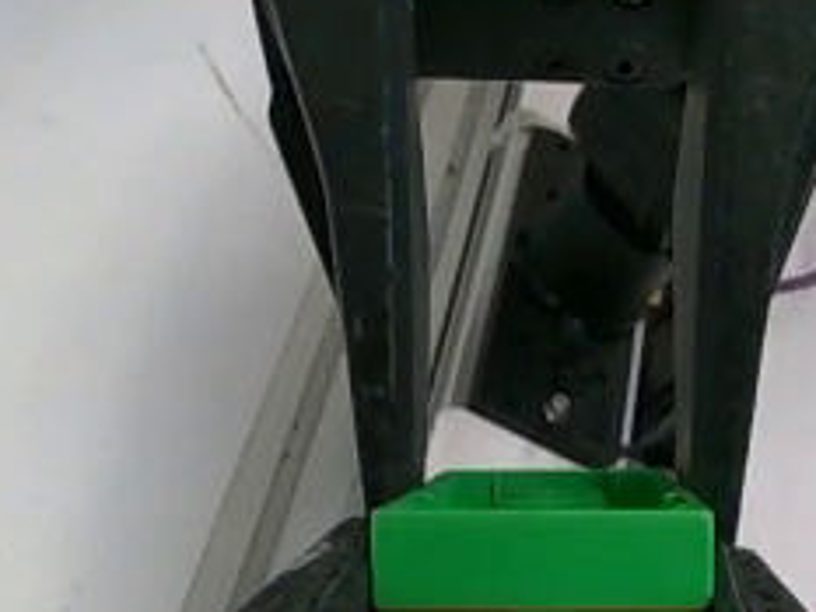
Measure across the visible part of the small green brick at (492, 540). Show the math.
Real size ≈ 3.2 cm
Edge pixels: (372, 540), (712, 540)
Size in pixels = 712 − 372 = 340 px
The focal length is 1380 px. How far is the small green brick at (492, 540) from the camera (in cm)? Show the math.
Distance = focal length × real size ÷ size in pixels = 1380 × 3.2 ÷ 340 = 13.0 cm
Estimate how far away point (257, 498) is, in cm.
49.8
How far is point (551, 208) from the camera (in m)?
0.631
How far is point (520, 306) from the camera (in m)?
0.610
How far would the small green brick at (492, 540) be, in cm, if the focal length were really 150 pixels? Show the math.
Distance = focal length × real size ÷ size in pixels = 150 × 3.2 ÷ 340 = 1.4 cm
